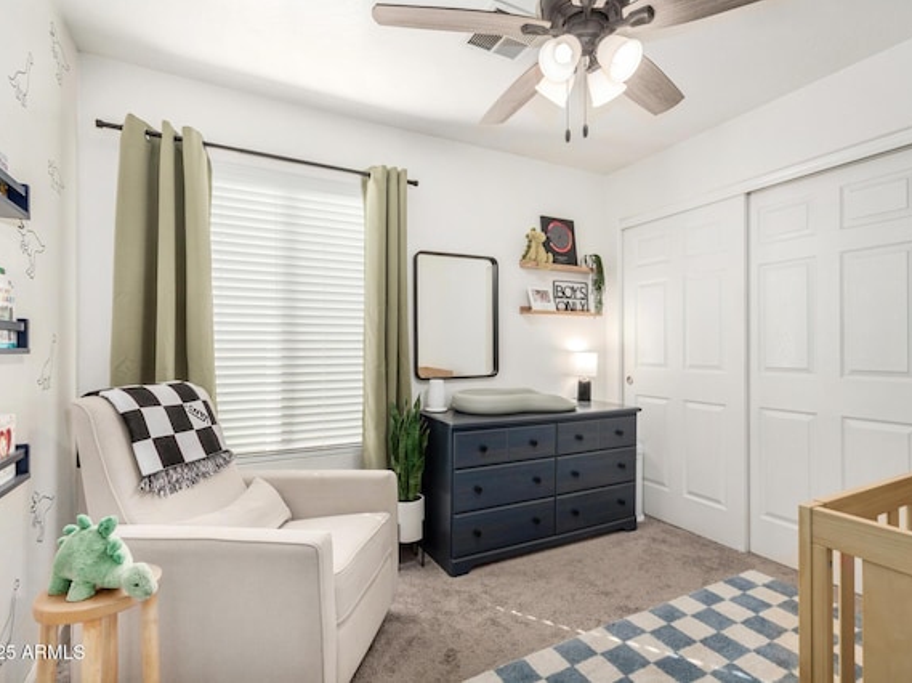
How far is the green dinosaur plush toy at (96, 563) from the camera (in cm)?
114.9
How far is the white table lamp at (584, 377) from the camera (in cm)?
339.5
